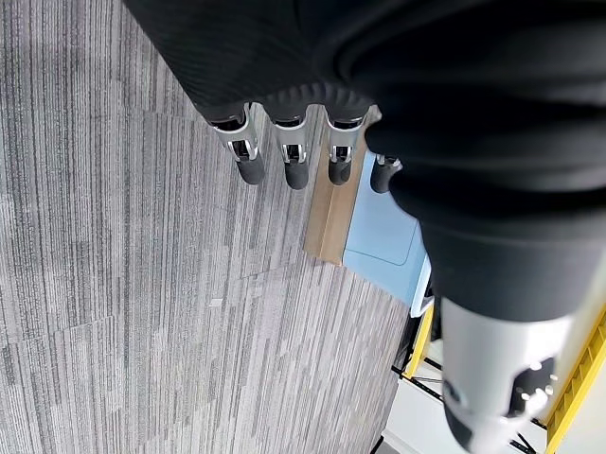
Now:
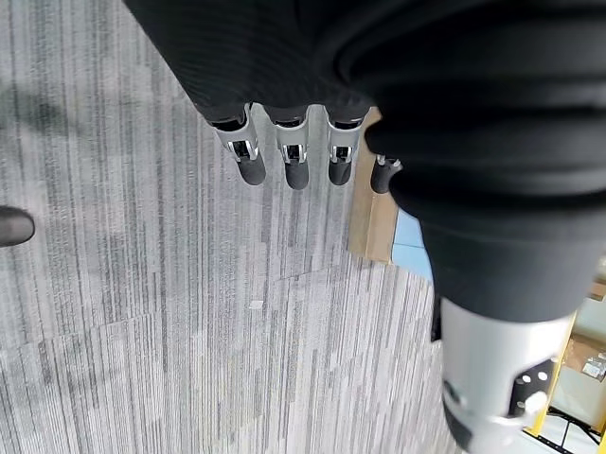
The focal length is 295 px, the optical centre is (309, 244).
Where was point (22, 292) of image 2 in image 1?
out of view
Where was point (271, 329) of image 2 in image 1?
[228, 323]
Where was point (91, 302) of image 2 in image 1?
[56, 307]
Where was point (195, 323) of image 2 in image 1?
[157, 321]
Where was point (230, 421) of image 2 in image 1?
[186, 406]
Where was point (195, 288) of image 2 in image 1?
[158, 290]
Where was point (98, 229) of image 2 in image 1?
[64, 239]
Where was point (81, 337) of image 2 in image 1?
[46, 340]
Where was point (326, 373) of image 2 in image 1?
[276, 358]
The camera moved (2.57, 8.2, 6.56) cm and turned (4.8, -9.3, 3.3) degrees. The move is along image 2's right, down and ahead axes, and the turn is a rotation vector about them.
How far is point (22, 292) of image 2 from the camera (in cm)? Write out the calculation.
Match in image 1: out of view, so can't triangulate
Depth by eye ≈ 45.6 cm
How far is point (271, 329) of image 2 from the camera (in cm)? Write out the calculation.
Match in image 1: (228, 323)
Lens distortion: small
Corrected for the turn = (228, 323) rotated by (-4.8, 9.3, -3.3) degrees = (282, 351)
Disparity in y = 351 − 329 = 22 px
Pixels from centre = 351 − 244 = 107 px
Depth = (focal length × move down − pixels from centre × move ahead) / disparity = (295 × 8.2 − 107 × 6.56) / 22 = (2419 − 701.92) / 22 = 1717.08 / 22 = 78.0 cm
